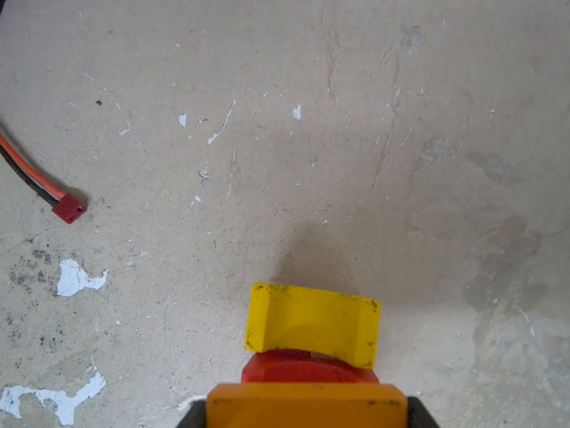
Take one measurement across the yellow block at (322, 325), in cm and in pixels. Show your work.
True span ≈ 5.7 cm
Opposite edges: (248, 315), (377, 334)
Span in pixels = √((377 − 248)² + (334 − 315)²) = 130 px
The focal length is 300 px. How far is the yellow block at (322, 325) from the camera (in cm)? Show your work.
Depth = focal length × true span / span in pixels = 300 × 5.7 / 130 = 13.2 cm
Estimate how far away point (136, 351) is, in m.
0.18
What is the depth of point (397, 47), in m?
0.19
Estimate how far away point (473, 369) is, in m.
0.17
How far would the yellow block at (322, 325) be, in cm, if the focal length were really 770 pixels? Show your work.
Depth = focal length × true span / span in pixels = 770 × 5.7 / 130 = 33.8 cm
